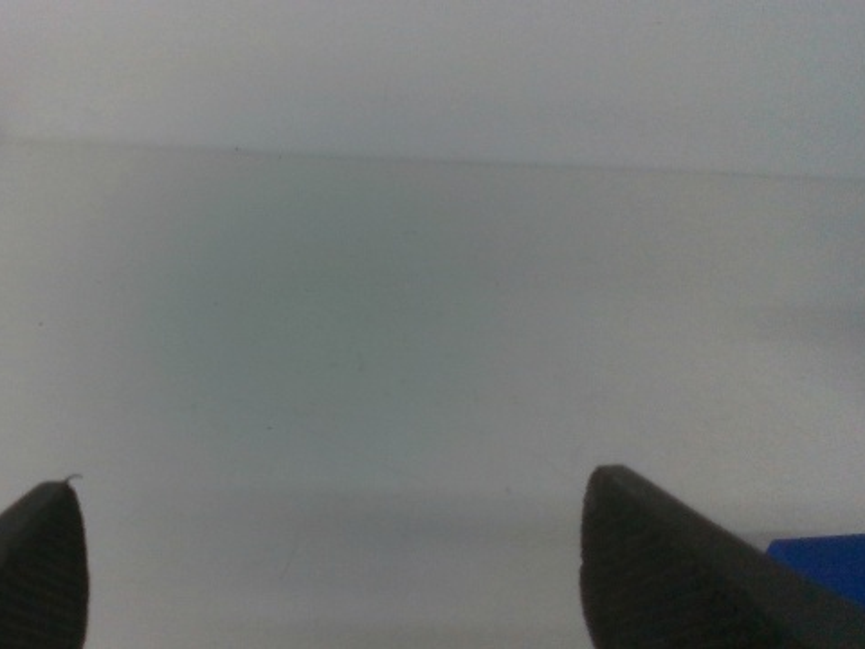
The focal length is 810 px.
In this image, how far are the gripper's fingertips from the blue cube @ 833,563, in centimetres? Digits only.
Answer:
21.9
